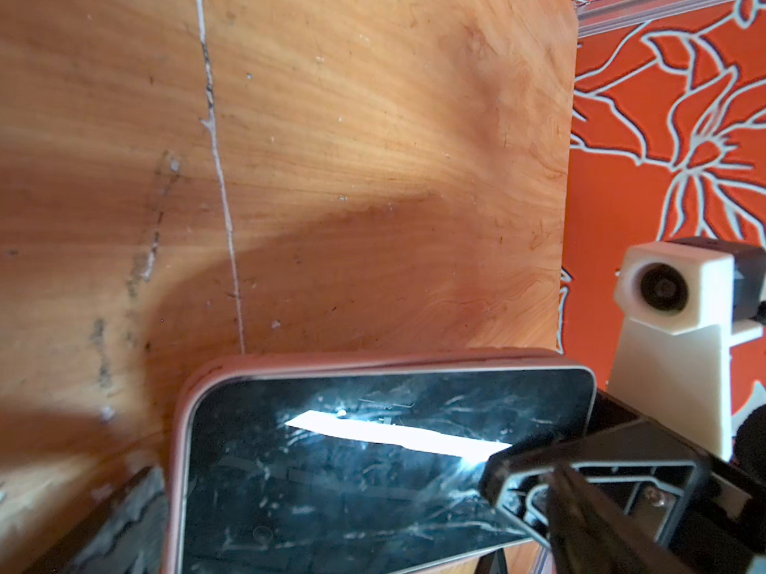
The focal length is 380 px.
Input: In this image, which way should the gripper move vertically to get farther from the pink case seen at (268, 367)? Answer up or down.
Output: down
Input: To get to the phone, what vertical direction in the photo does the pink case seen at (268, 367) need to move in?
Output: down
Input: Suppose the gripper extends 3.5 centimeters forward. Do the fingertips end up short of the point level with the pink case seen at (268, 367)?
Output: no
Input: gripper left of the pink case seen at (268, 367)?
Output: no
